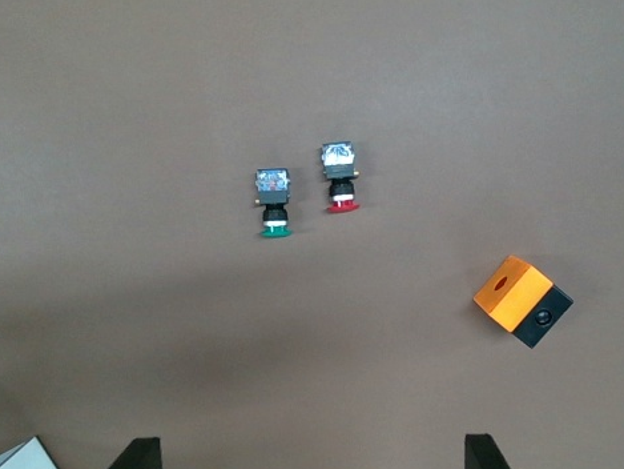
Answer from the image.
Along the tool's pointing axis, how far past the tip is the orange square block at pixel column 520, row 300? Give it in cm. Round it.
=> Looks like 40 centimetres.
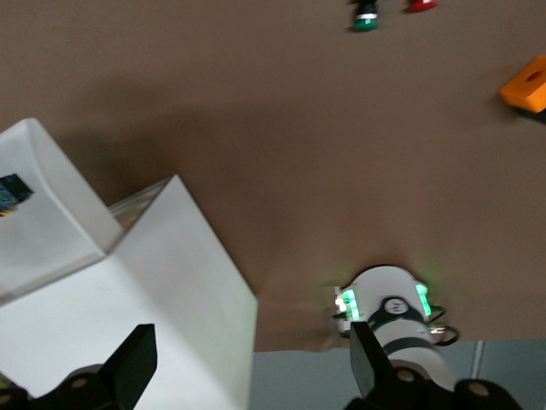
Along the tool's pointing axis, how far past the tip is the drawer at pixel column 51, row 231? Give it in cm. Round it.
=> Looks like 31 centimetres.
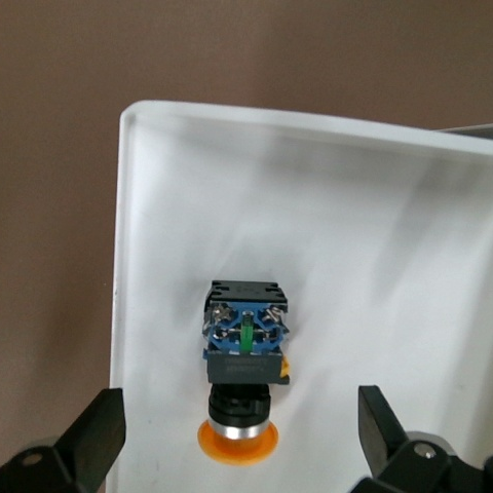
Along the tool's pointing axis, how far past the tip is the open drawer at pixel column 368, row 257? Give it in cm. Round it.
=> Looks like 4 centimetres.
